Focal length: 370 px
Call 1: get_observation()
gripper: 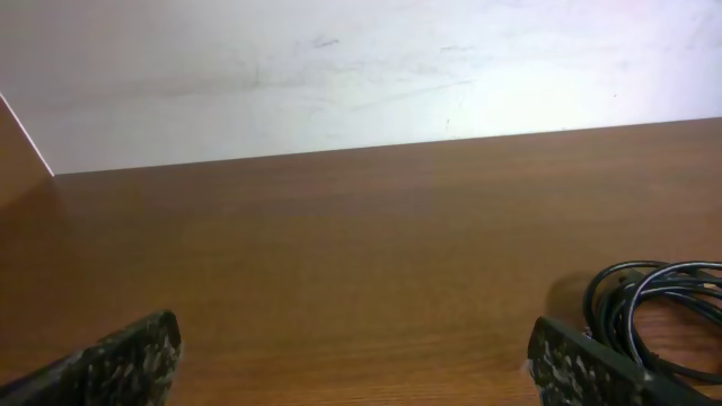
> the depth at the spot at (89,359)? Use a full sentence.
From where the picture was taken, the spot at (89,359) is about 6.6 centimeters away.
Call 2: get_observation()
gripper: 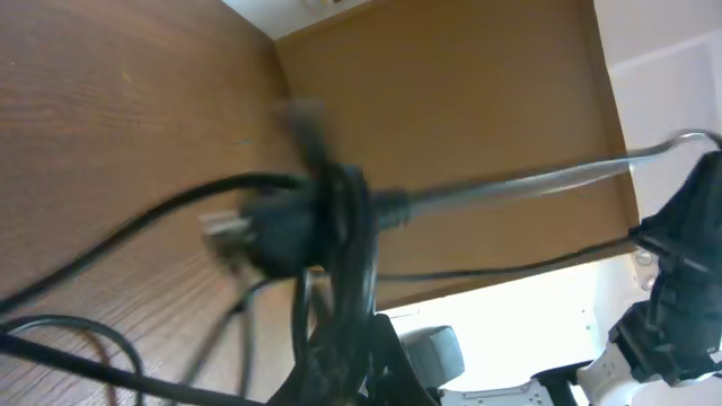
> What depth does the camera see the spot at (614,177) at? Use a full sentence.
Measured from the camera, the spot at (614,177) is 95.8 centimeters away.
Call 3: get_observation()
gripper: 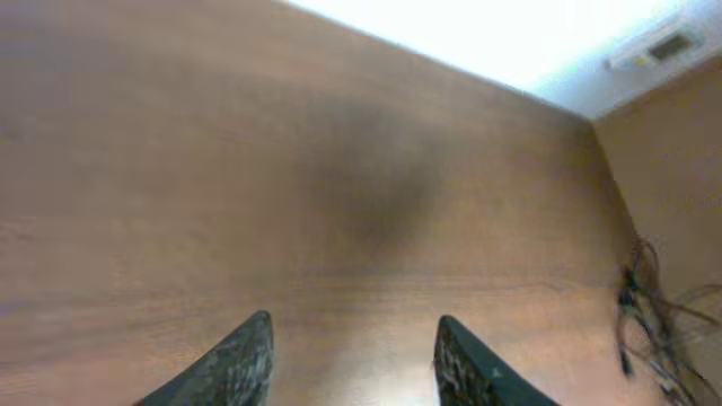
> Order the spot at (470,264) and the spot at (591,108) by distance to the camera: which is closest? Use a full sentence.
Comparing the spot at (470,264) with the spot at (591,108), the nearer to the camera is the spot at (470,264).
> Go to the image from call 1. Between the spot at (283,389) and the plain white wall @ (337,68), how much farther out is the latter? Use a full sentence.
The extra depth of the plain white wall @ (337,68) over the spot at (283,389) is 29.3 centimeters.
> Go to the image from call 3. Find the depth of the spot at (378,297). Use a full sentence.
From where the picture was taken, the spot at (378,297) is about 39.6 centimeters away.
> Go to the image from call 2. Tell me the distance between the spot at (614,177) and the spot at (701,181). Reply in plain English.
Straight-line distance, the spot at (614,177) to the spot at (701,181): 73.3 centimeters.
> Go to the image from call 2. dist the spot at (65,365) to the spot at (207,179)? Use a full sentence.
The spot at (65,365) and the spot at (207,179) are 25.4 centimeters apart.
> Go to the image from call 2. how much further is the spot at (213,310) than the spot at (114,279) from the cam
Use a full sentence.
The depth gap between the spot at (114,279) and the farther spot at (213,310) is 10.5 centimeters.
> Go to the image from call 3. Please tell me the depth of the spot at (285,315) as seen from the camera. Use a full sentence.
The spot at (285,315) is at a depth of 33.4 centimeters.
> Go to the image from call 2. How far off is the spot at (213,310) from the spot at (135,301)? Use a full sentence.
The segment joining the spot at (135,301) and the spot at (213,310) has a length of 10.0 centimeters.
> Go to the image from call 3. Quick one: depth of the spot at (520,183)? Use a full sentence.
Seen from the camera, the spot at (520,183) lies at a depth of 64.2 centimeters.
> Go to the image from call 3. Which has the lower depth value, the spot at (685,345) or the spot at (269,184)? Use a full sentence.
Between the spot at (685,345) and the spot at (269,184), the lens is nearest to the spot at (269,184).
